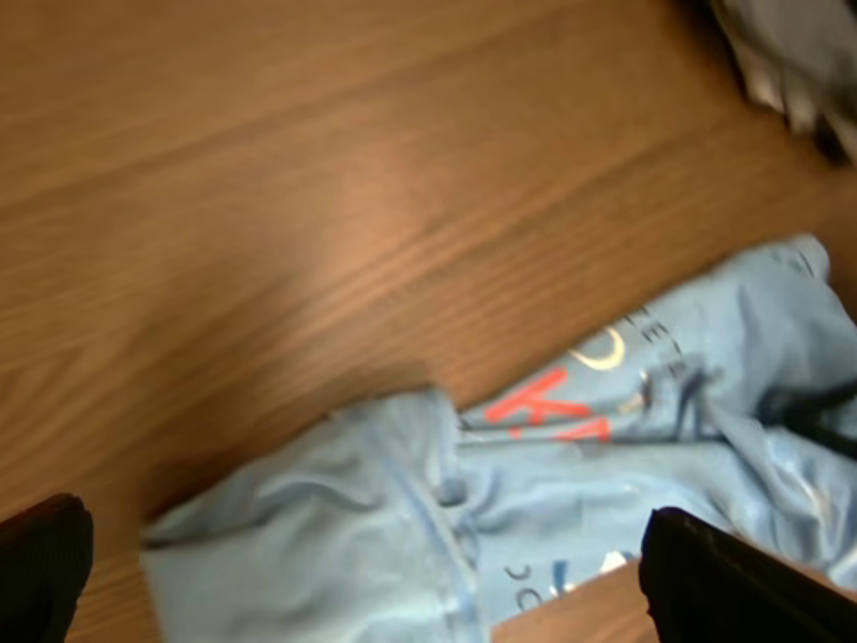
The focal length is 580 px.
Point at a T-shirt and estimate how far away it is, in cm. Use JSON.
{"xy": [547, 483], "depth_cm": 34.8}
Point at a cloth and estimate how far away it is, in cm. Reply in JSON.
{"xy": [368, 581], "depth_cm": 31.5}
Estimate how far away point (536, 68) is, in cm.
36.2
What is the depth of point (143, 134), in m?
0.334
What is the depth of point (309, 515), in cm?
30.8
